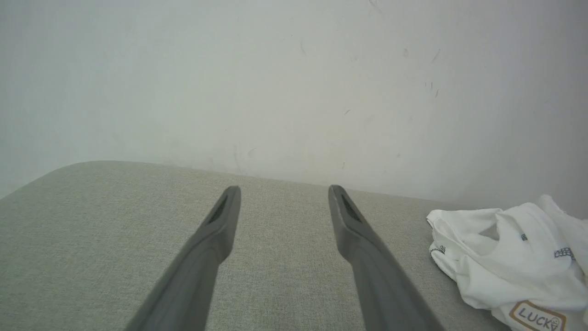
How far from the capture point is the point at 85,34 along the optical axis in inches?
16.09

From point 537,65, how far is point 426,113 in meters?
0.251

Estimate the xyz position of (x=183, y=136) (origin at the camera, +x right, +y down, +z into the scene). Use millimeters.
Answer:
(-246, -55, 511)

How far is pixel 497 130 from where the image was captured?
20.52 inches

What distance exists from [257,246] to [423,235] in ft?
0.769

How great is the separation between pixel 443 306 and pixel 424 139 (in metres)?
0.403

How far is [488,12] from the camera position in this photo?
0.410 meters

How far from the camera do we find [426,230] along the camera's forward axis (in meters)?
0.327

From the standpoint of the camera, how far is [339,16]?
16.18 inches

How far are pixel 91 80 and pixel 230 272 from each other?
0.504 m

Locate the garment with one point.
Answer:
(509, 258)

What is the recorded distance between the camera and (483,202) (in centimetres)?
62.1

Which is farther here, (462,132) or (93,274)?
(462,132)

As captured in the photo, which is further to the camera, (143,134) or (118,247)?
(143,134)

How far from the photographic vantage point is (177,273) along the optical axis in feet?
0.201

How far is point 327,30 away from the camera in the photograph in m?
0.421

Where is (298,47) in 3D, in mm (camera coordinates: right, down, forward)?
(12, -219, 434)

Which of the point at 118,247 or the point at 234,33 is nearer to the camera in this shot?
the point at 118,247
